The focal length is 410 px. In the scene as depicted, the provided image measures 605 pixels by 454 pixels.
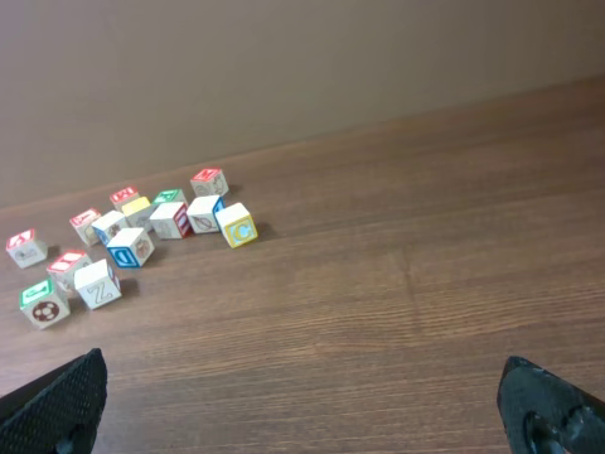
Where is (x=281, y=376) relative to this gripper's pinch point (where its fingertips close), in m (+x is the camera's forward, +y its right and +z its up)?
(0.184, -0.014, -0.067)

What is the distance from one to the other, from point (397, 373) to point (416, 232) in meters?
0.148

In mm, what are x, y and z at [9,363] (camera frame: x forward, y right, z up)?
(350, -253, -118)

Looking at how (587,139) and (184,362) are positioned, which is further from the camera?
(587,139)

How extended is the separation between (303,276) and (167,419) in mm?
151

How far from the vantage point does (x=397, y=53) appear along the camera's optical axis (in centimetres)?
53.7

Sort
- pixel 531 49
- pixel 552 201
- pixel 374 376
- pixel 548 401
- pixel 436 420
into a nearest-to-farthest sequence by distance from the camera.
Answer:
pixel 548 401 < pixel 436 420 < pixel 374 376 < pixel 552 201 < pixel 531 49

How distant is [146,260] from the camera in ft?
1.421

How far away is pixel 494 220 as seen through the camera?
36.1 cm

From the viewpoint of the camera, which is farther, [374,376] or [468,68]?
[468,68]

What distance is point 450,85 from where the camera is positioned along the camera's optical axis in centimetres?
56.2

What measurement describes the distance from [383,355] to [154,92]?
18.45 inches

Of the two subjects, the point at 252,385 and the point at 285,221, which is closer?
the point at 252,385

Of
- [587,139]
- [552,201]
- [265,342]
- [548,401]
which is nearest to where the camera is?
[548,401]

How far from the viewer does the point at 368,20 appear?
0.514 metres

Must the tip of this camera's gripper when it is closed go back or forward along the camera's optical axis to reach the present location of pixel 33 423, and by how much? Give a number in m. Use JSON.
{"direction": "back", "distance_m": 0.025}

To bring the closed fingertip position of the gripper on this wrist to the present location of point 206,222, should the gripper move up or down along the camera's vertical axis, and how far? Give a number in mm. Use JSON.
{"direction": "up", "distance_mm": 39}

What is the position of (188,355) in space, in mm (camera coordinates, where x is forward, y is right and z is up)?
(314, -88, -98)

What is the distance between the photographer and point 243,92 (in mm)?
562

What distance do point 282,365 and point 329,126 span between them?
39.4 cm

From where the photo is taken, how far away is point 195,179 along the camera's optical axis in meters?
0.499

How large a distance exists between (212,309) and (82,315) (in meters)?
0.135

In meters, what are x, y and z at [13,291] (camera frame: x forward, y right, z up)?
(0.442, -0.316, -0.071)

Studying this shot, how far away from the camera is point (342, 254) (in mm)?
370

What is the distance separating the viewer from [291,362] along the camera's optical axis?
0.287m

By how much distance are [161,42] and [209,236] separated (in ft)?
0.891

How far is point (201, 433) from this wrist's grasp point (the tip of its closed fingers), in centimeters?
20.0
